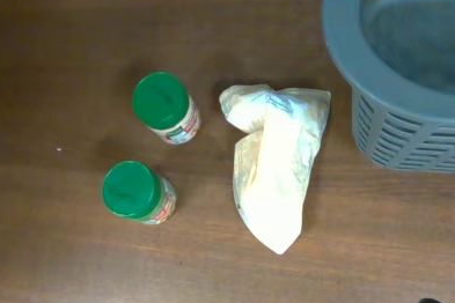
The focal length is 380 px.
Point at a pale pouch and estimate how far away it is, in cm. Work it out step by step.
Position in the image: (280, 117)
Opposite edges: (261, 240), (275, 92)
Apparent size = √((275 − 261)² + (240 − 92)²) = 149 px
Physical size ≈ 17.6 cm
Depth = focal length × physical size / apparent size = 380 × 17.6 / 149 = 44.9 cm
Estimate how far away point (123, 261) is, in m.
0.505
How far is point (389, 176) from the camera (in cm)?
44.7
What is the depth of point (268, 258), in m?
0.461
